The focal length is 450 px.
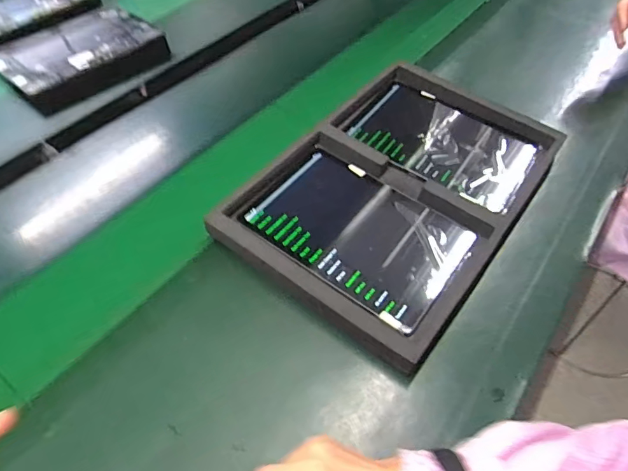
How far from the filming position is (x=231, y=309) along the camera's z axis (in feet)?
1.64

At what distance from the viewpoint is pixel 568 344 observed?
1289 millimetres

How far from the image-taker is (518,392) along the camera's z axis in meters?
0.45

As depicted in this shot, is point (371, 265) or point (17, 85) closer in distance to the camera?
point (371, 265)

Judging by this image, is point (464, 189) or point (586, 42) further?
point (586, 42)

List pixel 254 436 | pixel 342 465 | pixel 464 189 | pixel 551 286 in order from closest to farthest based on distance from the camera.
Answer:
pixel 342 465 → pixel 254 436 → pixel 551 286 → pixel 464 189

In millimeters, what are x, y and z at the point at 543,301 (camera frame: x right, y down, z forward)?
(273, 78, 513)

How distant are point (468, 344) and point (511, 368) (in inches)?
2.02

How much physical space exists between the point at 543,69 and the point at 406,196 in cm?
62.5

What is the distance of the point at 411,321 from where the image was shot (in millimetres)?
477

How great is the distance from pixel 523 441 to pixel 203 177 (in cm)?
50.3

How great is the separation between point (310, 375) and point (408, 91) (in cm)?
46.2

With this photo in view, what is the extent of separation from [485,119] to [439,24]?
0.999 ft

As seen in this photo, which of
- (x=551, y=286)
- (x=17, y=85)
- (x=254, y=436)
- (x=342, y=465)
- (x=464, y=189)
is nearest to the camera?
(x=342, y=465)

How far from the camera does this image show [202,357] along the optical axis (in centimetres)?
47.2

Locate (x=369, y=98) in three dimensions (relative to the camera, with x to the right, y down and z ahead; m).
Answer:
(0.085, -0.209, 0.682)

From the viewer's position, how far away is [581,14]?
0.81m

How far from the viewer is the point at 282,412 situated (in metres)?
0.45

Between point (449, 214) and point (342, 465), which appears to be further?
point (449, 214)

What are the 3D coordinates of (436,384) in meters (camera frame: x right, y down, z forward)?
(0.126, 0.153, 0.455)

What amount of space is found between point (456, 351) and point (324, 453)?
20.1 cm

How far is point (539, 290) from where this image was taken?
0.52 meters

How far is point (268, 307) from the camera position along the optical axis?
1.654ft
